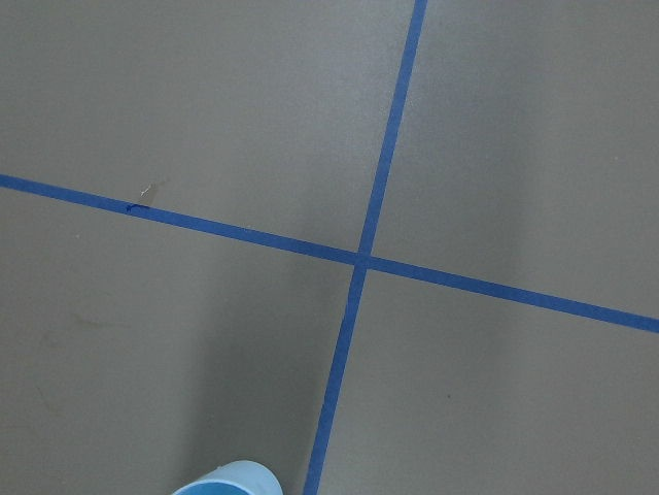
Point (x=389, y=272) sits 371 mm from the camera.
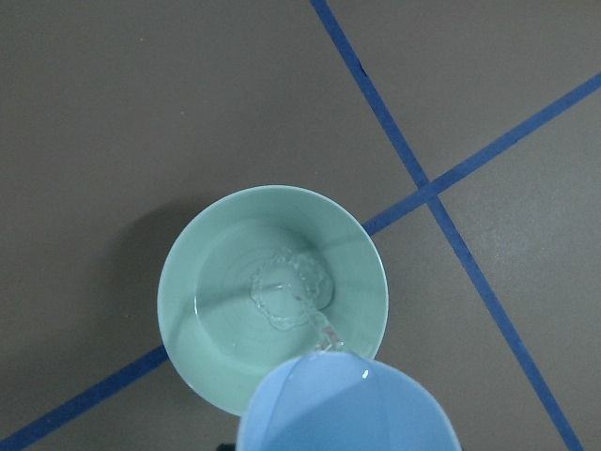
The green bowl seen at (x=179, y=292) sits 236 mm from the camera.
